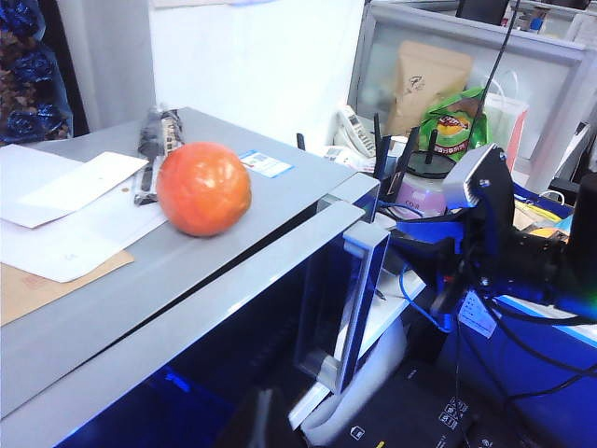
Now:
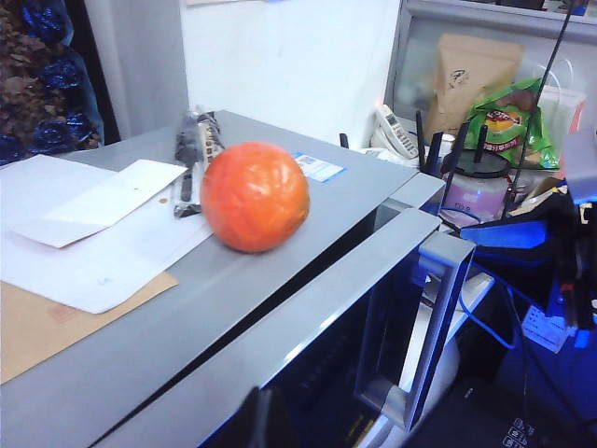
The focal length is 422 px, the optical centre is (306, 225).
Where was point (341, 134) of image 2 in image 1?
[298, 134]
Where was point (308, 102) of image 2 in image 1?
[272, 100]
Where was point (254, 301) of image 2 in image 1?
[199, 275]
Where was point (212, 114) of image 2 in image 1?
[175, 111]
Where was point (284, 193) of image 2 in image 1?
[227, 187]
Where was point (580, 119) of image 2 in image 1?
[523, 127]
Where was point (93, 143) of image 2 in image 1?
[62, 133]
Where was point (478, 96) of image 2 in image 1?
[433, 102]
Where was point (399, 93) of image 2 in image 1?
[363, 95]
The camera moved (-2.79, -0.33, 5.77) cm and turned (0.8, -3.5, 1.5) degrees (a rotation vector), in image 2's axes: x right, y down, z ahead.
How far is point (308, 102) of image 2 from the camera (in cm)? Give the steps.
In image 1: (272, 100)
Lens distortion: small
Without the rotation = (272, 100) rotated by (-0.8, 3.5, -1.5) degrees = (295, 107)
Disparity in x = 295 − 308 = -13 px
Pixels from centre = 295 − 306 = -11 px
Depth = (focal length × move right − pixels from centre × move ahead) / disparity = (422 × (-2.79) − (-11) × 5.77) / (-13) = (-1177.38 − (-63.47)) / (-13) = -1113.91 / (-13) = 85.7 cm
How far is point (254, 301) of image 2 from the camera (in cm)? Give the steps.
In image 1: (199, 275)
Lens distortion: small
Without the rotation = (199, 275) rotated by (-0.8, 3.5, -1.5) degrees = (227, 283)
Disparity in x = 227 − 254 = -27 px
Pixels from centre = 227 − 306 = -79 px
Depth = (focal length × move right − pixels from centre × move ahead) / disparity = (422 × (-2.79) − (-79) × 5.77) / (-27) = (-1177.38 − (-455.83)) / (-27) = -721.55 / (-27) = 26.7 cm
